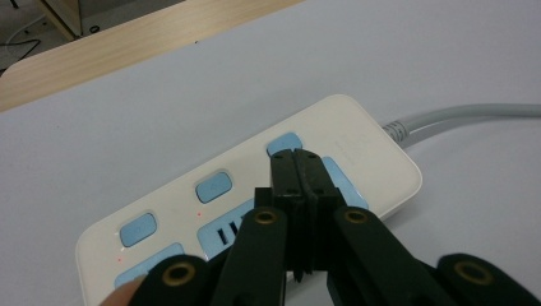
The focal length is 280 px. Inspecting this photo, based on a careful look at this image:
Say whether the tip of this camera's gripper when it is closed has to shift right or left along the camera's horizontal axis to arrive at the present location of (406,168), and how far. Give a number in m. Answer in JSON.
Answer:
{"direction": "right", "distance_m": 0.056}

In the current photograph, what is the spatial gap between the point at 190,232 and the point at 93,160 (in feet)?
0.363

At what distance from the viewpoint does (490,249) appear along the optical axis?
0.141 meters

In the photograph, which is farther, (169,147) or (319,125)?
(169,147)

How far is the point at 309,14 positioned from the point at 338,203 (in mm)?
212

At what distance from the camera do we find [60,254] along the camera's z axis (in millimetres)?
163

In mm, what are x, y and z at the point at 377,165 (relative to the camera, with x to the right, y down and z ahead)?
(52, 6, 136)

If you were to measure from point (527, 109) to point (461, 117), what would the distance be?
3.7cm

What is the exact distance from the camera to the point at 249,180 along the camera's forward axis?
0.460ft

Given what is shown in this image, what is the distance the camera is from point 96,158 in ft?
0.632

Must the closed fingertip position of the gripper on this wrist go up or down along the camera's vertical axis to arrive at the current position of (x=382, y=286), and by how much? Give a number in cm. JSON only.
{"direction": "down", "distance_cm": 1.7}

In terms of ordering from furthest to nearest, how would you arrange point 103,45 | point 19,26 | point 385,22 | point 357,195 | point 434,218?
point 19,26
point 103,45
point 385,22
point 434,218
point 357,195

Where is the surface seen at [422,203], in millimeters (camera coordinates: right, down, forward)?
(86, 28, 155)

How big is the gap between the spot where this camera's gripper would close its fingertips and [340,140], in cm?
4.4

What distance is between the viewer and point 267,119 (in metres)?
0.194

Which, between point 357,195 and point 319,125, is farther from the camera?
point 319,125

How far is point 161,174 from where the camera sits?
7.14 inches

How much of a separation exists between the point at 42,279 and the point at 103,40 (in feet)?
0.794

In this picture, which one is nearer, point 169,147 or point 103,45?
point 169,147

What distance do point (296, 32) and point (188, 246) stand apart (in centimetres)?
18.8

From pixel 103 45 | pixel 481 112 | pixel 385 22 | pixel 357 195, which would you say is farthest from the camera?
pixel 103 45

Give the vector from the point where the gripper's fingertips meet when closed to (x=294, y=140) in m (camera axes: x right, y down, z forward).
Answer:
(0.003, -0.014, 0.033)

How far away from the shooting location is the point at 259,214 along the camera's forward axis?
0.073 meters

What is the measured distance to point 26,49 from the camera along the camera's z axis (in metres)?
1.360

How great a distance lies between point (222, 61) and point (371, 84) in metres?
0.118

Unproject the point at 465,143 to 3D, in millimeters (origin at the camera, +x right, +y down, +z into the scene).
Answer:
(119, -6, 169)

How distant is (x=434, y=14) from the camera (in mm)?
225
